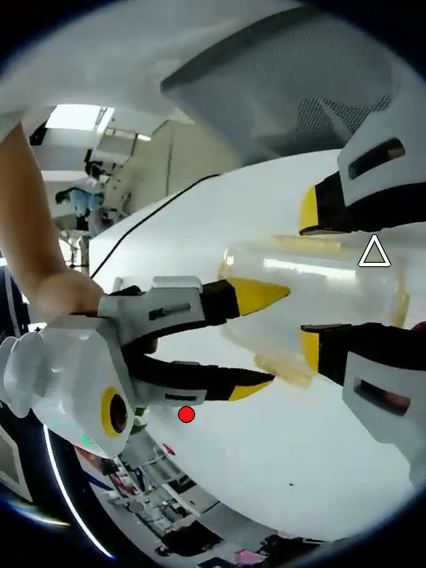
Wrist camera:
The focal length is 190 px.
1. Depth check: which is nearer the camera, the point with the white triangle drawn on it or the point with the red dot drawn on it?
The point with the white triangle drawn on it.
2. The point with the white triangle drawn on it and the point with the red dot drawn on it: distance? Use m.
Roughly 0.552 metres.
